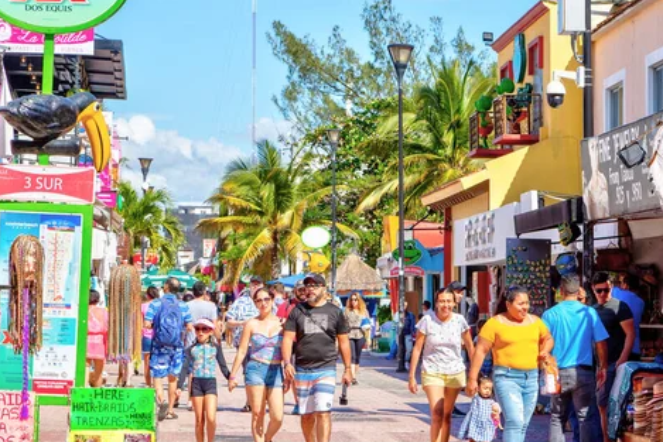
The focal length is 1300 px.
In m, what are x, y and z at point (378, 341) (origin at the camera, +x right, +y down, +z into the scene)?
(1.50, 3.87, 41.82)

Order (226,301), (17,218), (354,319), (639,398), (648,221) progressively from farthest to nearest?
(226,301)
(354,319)
(648,221)
(639,398)
(17,218)

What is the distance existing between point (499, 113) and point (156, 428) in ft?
70.4

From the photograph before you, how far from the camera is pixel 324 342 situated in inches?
500

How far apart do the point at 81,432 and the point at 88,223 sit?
1721 mm

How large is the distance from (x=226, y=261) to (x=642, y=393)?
42.0 metres

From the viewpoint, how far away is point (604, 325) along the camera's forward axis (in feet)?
43.8

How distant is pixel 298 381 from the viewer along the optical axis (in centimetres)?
1268

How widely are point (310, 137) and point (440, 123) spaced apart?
588 inches

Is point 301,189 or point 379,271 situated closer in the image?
point 379,271

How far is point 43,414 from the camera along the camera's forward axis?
57.2 feet

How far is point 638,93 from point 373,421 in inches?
300

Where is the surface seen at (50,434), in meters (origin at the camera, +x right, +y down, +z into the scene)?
(-3.23, 2.45, 15.00)

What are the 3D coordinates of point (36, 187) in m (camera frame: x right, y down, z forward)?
(-2.22, -0.26, 9.81)

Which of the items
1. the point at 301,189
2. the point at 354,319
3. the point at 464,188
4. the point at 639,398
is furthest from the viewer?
the point at 301,189

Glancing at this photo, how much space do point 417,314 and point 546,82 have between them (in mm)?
17847

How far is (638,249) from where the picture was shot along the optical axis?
819 inches

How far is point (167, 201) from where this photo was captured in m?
62.5

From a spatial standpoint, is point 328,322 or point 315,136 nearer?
point 328,322

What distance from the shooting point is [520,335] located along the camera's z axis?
1193 cm

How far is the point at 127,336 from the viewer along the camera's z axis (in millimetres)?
11868

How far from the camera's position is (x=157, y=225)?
6293cm
